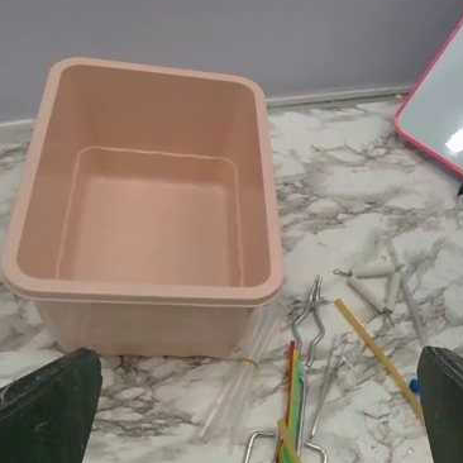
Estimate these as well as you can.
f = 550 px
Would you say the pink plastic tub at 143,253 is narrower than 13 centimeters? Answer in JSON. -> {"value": false}
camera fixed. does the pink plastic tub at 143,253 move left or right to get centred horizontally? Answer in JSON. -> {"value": "right"}
